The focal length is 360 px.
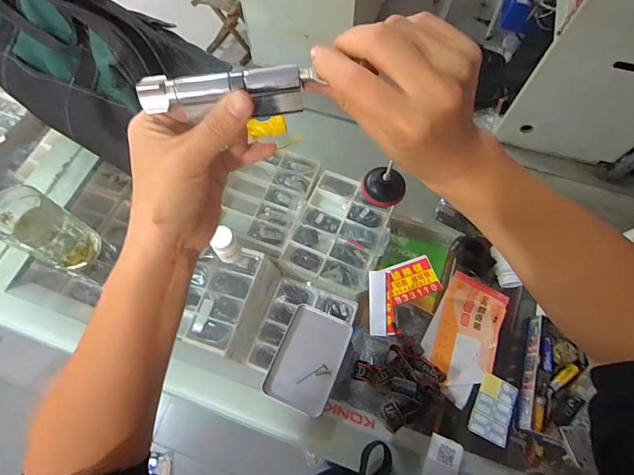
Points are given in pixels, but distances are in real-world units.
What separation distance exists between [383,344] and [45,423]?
570 millimetres

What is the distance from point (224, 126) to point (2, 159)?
39.54 inches

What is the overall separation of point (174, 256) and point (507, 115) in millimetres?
1801

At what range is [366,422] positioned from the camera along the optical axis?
1.628 ft

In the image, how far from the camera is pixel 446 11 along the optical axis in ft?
6.41

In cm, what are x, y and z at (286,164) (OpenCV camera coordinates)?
(-7.0, -17.0, 82.1)

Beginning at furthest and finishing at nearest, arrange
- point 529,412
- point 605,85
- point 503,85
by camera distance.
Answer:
point 503,85 → point 605,85 → point 529,412

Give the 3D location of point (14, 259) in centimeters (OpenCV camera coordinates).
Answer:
(-48.8, 3.5, 57.2)

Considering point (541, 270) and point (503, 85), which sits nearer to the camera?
point (541, 270)

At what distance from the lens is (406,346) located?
1.653 feet

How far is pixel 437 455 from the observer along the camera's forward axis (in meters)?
0.46

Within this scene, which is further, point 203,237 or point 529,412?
point 529,412

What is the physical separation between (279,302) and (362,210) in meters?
0.26

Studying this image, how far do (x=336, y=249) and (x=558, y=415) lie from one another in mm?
438

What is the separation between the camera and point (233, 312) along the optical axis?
0.64 m

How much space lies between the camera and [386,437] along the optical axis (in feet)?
1.57

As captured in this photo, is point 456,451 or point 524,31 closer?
point 456,451

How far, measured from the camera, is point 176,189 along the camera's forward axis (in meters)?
0.20

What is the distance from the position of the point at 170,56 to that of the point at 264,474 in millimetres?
1256

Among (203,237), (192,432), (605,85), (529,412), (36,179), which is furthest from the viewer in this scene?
(605,85)

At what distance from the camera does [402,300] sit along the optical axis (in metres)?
0.54

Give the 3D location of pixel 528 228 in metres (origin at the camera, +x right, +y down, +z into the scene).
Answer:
(0.142, -0.006, 0.239)

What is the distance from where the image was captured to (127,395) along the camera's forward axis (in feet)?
0.80
